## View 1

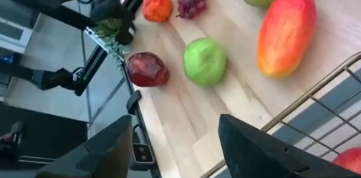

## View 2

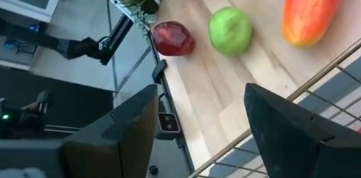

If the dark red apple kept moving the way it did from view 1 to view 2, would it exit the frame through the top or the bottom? the top
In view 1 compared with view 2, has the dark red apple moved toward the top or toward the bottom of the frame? toward the bottom
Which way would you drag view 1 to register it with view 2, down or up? up
